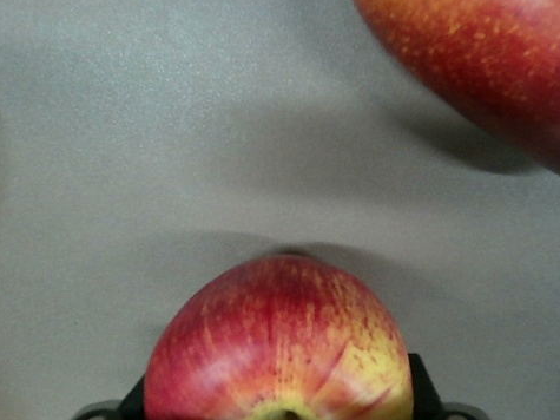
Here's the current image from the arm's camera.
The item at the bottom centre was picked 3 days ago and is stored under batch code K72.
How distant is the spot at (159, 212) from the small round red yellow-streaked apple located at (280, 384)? Measured point to point, the small round red yellow-streaked apple located at (280, 384) and the spot at (159, 212) are 8.3 cm apart.
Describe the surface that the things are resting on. It is a plain, smooth-looking grey surface.
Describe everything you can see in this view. A red and yellow streaked apple sits at the bottom of the view, with black gripper parts on either side of it. Part of another smooth red fruit with yellow speckles shows in the top right corner. Both are on a plain grey surface with soft shadows.
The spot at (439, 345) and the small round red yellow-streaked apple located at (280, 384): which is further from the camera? As for the spot at (439, 345) and the small round red yellow-streaked apple located at (280, 384), the farther away is the spot at (439, 345).
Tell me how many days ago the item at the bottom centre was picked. 3 days ago
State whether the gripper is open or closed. Open, around the apple.
